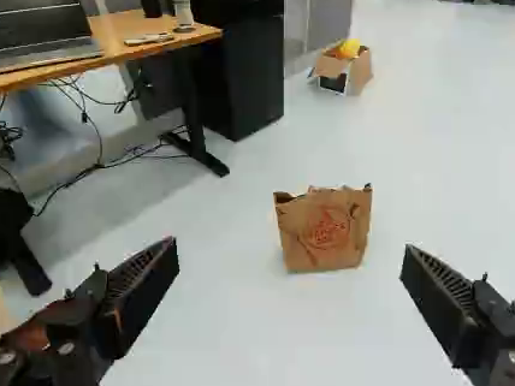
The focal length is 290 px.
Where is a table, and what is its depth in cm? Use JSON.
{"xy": [169, 41], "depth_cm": 99.4}
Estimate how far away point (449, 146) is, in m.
1.804
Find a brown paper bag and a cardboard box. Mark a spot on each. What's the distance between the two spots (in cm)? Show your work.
Brown paper bag: at (323, 232), depth ~ 105.6 cm
Cardboard box: at (362, 71), depth ~ 239.9 cm
Difference across the image ~ 122.8 cm
Depth difference = 239.9 - 105.6 = 134.3 cm
Distance = sqrt(difference across the image**2 + depth difference**2) = sqrt(122.8**2 + 134.3**2) = 182.0 cm
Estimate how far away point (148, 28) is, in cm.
111.5
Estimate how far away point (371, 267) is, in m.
1.141
